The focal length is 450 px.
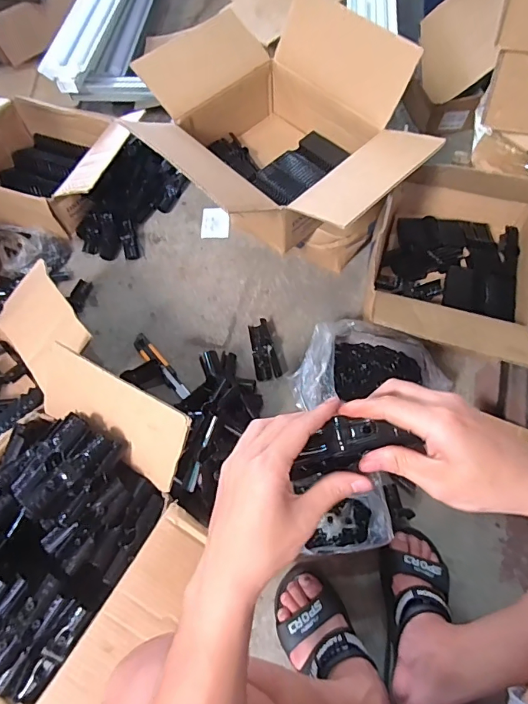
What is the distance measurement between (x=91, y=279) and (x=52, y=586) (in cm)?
66.7

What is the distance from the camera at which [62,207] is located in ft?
3.485

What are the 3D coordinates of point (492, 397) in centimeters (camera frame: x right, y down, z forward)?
(43.1, 8.6, 85.3)

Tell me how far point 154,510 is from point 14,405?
373 mm

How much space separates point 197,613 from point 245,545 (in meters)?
0.058

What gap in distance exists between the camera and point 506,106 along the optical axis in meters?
0.772

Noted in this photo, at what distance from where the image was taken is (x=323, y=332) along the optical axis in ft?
2.697

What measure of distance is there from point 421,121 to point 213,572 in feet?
4.042

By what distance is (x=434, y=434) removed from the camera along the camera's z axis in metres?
0.332

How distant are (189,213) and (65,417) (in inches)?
24.55

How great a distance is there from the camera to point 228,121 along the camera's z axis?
0.979 m

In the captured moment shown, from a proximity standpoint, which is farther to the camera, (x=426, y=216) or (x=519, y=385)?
(x=426, y=216)

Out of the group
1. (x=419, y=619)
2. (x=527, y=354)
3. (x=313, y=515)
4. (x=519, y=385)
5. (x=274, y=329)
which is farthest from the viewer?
(x=274, y=329)

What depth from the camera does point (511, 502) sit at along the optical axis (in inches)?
12.65

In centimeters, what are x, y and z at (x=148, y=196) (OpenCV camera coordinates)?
(-29.0, -38.9, 113.0)

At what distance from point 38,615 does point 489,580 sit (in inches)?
26.49

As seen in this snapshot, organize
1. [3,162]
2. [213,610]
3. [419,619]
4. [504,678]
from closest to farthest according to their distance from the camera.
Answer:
[213,610] → [504,678] → [419,619] → [3,162]

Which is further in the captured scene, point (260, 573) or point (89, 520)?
point (89, 520)

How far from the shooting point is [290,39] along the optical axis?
89.2 cm

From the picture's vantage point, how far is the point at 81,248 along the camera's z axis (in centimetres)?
109.2

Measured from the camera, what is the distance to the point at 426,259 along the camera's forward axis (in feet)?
3.126

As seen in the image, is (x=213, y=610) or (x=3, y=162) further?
(x=3, y=162)

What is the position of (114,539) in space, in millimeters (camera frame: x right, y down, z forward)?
(-215, 270, 651)
